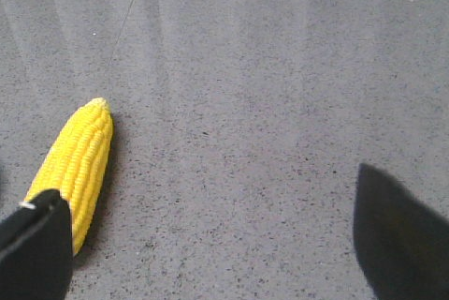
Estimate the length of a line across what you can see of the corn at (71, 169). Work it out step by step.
Real span: about 4.7 cm
Edge pixels: (45, 159), (101, 181)
Apparent span = sqrt((101 - 45)^2 + (181 - 159)^2) = 60 px
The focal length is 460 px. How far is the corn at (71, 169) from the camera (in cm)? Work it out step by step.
Depth = focal length * real span / apparent span = 460 * 4.7 / 60 = 36.0 cm
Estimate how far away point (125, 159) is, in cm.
42.5
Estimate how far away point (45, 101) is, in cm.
50.9
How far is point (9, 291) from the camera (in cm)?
8.4
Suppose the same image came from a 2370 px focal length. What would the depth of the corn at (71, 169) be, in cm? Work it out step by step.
Depth = focal length * real span / apparent span = 2370 * 4.7 / 60 = 185.7 cm
